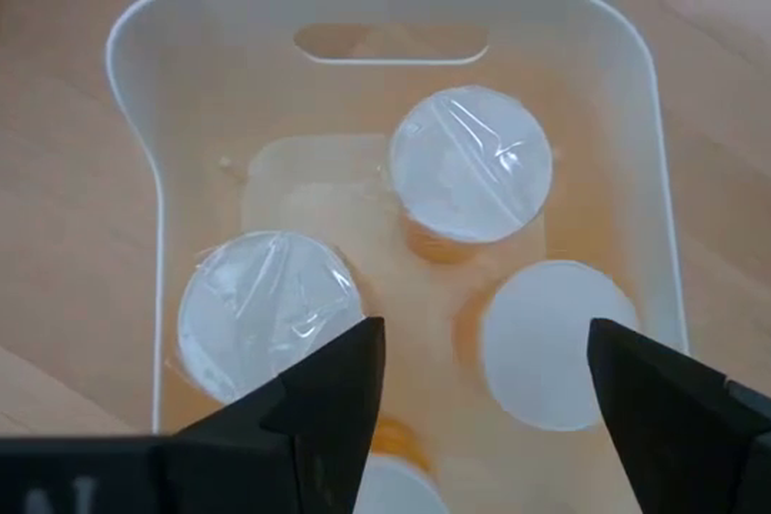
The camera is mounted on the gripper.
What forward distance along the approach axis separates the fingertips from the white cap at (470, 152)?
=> The white cap at (470, 152) is 1.4 inches ahead.
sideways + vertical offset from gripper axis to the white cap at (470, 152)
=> It's 0.2 inches left and 1.5 inches up in the gripper's frame.
